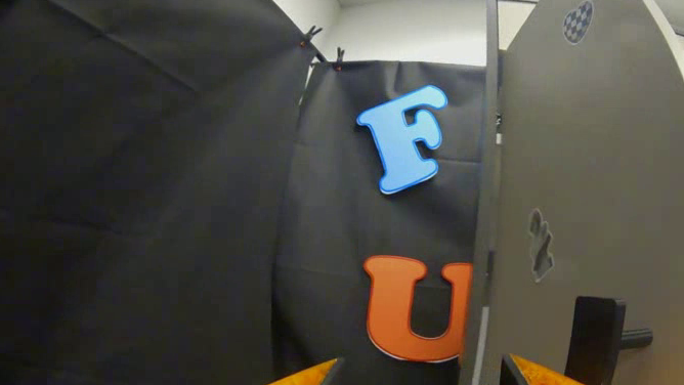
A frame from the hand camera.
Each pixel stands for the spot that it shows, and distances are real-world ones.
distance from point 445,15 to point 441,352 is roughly 173.6 centimeters
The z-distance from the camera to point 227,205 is 68.3 centimeters.
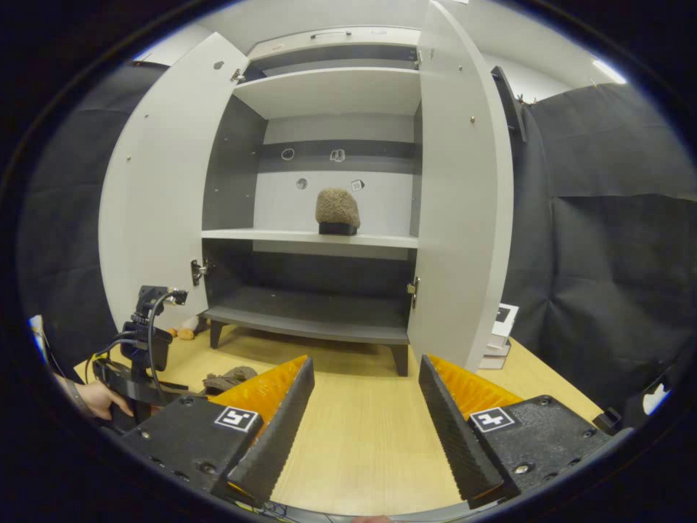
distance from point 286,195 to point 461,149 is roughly 59.3 centimeters
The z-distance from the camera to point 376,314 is 49.7 centimeters.
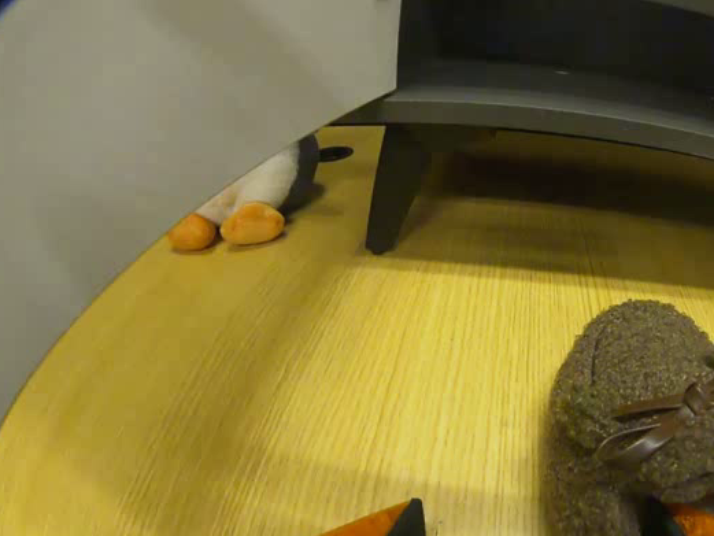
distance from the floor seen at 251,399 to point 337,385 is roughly 4.8 centimeters
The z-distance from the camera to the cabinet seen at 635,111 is 24.0 centimeters.
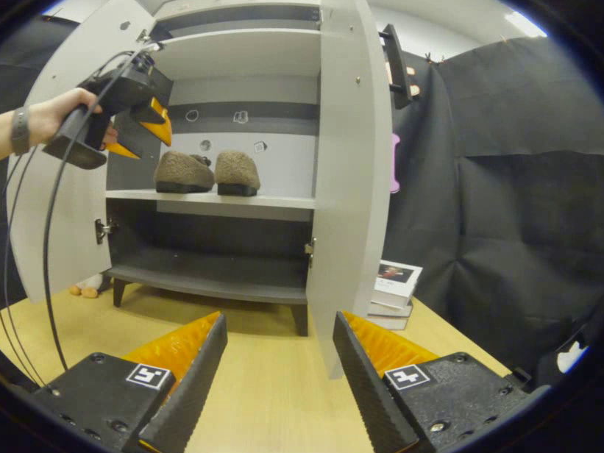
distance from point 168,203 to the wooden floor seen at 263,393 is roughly 63.9 centimeters
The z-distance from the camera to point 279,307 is 57.0 centimeters.
